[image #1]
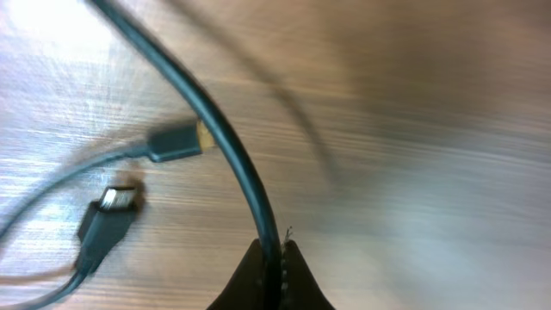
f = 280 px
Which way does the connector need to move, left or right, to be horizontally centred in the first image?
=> Right.
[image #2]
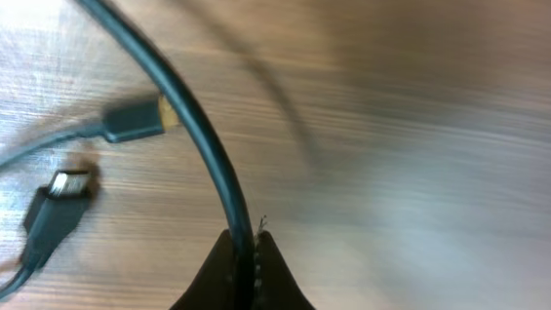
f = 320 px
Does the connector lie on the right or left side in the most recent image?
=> Left.
